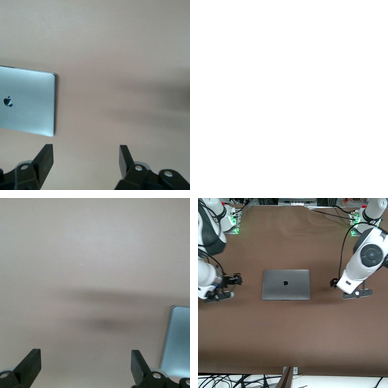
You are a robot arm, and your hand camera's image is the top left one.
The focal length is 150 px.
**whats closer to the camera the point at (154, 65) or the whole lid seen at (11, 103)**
The point at (154, 65)

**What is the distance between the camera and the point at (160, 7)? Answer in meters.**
~0.368 m

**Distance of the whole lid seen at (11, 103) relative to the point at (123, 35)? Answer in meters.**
~0.393 m

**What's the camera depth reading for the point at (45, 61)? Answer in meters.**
~0.441 m

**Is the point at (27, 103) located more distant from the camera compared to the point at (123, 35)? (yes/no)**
Yes

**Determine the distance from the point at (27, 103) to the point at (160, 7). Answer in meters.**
~0.452 m

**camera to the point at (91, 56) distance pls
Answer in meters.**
~0.422 m

